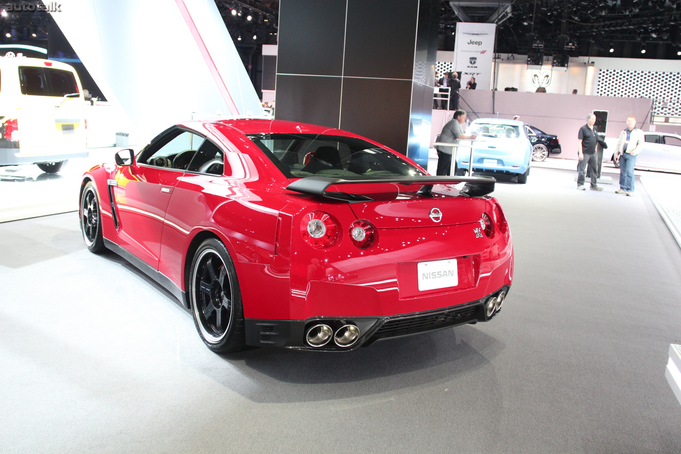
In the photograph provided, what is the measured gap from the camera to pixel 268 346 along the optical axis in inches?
92.5

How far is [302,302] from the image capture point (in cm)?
222

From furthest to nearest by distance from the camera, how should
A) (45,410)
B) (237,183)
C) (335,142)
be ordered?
1. (335,142)
2. (237,183)
3. (45,410)

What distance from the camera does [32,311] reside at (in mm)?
3238

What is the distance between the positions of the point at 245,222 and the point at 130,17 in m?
6.39

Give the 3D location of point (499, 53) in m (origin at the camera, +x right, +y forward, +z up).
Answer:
(9.10, 29.92, 9.92)

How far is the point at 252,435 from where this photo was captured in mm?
2049

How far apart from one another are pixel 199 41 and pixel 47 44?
10.2 feet

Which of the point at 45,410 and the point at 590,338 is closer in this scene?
the point at 45,410

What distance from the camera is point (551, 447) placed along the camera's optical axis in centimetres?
207

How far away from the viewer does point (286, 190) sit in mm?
2436

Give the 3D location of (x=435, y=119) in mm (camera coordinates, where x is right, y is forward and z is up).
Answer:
(3900, 21500, 4431)

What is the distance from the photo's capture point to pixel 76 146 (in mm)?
7137

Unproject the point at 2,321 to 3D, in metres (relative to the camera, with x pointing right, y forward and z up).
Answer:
(-1.98, 3.07, -0.55)

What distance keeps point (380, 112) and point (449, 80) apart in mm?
14662

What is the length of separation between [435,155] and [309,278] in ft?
57.1

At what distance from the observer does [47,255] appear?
445 cm

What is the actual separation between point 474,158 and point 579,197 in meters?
2.42

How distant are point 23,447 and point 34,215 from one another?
4807mm

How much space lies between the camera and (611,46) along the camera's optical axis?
2947 cm

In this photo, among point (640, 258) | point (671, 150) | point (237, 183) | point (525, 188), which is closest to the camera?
point (237, 183)

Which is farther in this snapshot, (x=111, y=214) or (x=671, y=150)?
(x=671, y=150)
